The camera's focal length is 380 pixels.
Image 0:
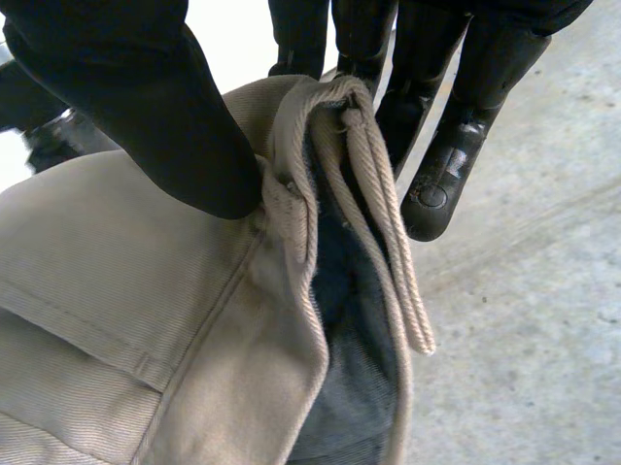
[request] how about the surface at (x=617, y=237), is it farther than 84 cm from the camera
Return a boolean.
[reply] false
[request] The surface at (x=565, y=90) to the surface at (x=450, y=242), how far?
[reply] 36.9 cm
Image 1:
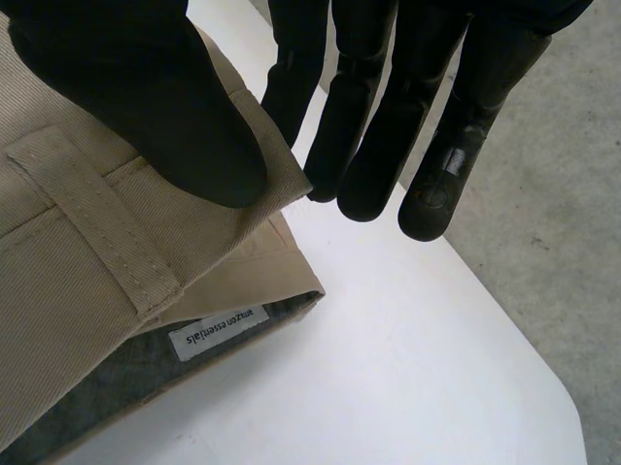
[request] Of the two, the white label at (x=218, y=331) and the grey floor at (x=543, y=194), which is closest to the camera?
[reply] the white label
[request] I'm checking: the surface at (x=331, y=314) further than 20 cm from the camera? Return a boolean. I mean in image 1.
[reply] true
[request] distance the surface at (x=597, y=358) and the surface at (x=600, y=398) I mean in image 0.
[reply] 5.7 cm
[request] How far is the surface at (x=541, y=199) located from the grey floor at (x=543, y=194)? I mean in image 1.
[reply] 0.8 cm
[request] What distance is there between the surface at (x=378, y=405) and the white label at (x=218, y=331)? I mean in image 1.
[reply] 13.6 cm
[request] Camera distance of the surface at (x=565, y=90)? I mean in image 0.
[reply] 73.2 cm
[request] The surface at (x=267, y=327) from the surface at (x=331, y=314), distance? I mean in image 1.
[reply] 7.2 cm
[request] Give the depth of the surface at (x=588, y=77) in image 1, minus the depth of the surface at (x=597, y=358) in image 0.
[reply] -8.3 cm
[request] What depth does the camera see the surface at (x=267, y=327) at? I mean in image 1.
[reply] 25.6 cm
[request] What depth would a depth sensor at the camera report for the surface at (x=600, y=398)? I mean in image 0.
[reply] 57.8 cm
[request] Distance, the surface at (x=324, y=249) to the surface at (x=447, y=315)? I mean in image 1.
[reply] 19.3 cm
